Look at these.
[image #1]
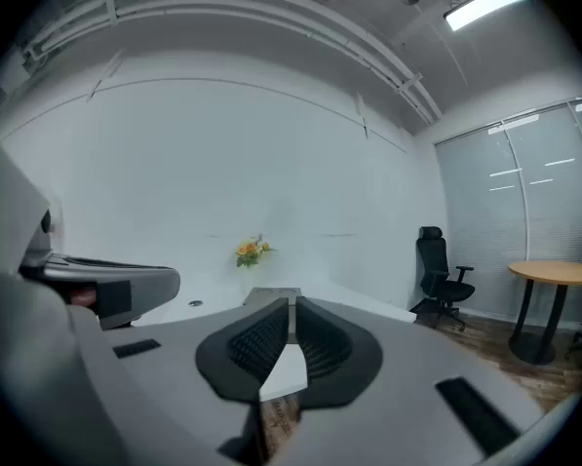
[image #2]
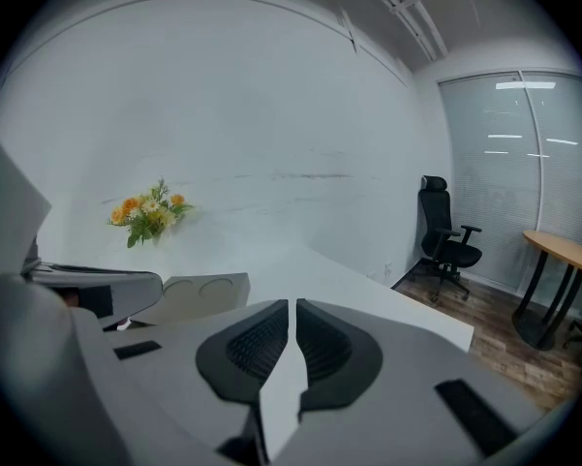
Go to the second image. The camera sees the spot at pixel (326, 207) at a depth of 64.2 cm.
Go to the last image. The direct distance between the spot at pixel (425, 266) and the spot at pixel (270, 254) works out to 205.7 cm.
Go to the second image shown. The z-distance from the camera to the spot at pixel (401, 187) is 95.9 cm.
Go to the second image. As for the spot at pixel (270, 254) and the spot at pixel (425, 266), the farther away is the spot at pixel (425, 266).
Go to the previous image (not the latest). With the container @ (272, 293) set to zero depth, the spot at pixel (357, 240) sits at 44.1 cm.
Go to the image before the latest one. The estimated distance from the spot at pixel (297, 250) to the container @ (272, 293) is 31.7 cm.
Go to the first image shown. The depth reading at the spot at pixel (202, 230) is 67.5 cm.
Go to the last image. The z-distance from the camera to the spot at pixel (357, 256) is 82.7 cm.
